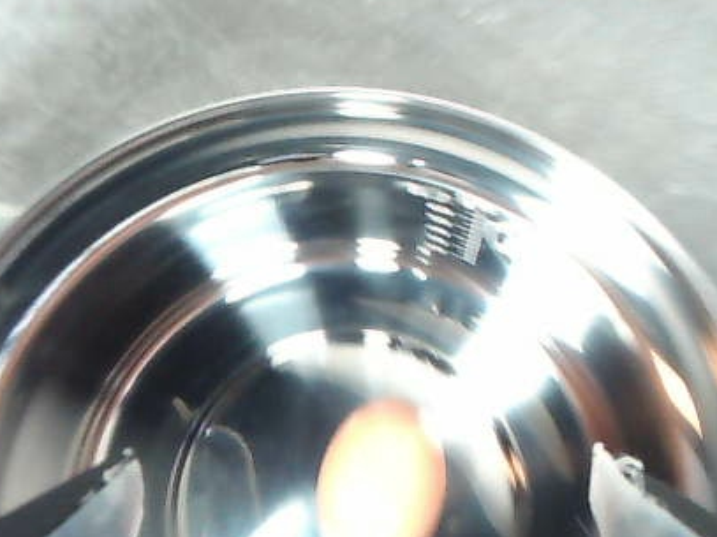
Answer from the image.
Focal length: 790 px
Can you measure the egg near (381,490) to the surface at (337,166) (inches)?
4.5 in
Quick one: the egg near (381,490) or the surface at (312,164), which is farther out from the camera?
the egg near (381,490)
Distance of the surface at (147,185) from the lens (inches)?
9.0 in
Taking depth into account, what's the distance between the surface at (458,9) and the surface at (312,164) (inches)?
8.1 in
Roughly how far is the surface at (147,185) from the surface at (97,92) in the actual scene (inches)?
7.4 in
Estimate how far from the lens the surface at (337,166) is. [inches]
9.0 in
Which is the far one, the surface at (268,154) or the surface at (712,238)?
the surface at (712,238)
